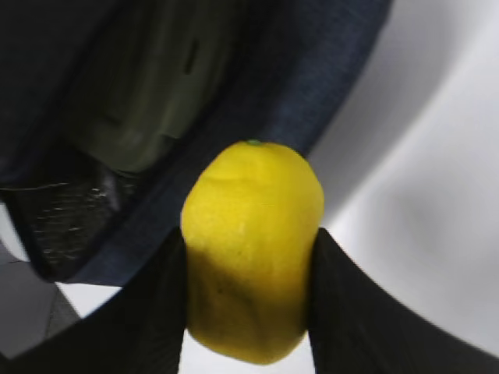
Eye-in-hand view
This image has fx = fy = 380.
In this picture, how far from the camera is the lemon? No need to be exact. roughly 0.10m
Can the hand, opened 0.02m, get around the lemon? no
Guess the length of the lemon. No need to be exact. roughly 0.06m
